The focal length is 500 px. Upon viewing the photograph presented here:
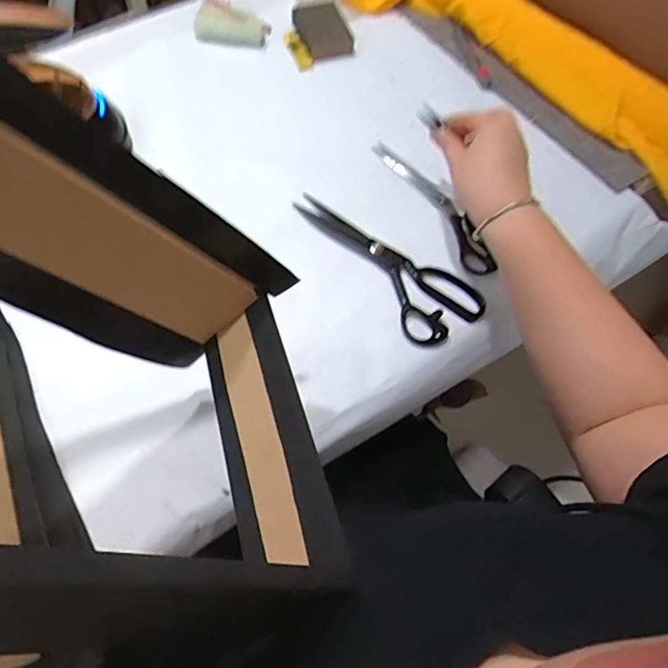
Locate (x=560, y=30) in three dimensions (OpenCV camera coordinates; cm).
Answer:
(30.4, -40.9, 70.7)

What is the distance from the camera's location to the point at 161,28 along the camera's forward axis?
771mm

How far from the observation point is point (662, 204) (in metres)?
0.71

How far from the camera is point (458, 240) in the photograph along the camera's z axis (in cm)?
61.5

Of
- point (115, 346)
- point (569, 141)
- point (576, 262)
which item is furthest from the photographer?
point (569, 141)

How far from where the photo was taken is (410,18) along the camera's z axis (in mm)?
795

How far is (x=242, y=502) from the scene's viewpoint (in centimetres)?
34.5

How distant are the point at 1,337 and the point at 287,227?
33.3 cm

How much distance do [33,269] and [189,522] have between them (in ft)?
0.84

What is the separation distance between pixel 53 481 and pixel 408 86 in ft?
2.29

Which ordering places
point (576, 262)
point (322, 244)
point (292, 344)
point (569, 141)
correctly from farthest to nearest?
point (569, 141) > point (322, 244) > point (292, 344) > point (576, 262)

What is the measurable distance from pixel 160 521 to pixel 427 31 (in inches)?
30.56

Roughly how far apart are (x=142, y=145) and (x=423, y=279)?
0.60 m

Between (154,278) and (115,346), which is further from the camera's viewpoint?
(115,346)

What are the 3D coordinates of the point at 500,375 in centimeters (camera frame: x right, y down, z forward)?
(38.0, 9.6, 117.1)

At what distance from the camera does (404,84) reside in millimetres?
757

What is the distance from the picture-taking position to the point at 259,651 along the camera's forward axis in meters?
0.33

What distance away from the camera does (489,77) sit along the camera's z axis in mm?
728

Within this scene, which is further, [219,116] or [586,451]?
[219,116]

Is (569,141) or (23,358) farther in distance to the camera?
(569,141)

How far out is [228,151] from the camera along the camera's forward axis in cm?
85.1

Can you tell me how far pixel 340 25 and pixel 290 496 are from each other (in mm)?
710

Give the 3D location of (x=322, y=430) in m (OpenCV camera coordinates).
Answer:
(-0.012, 0.099, 0.505)
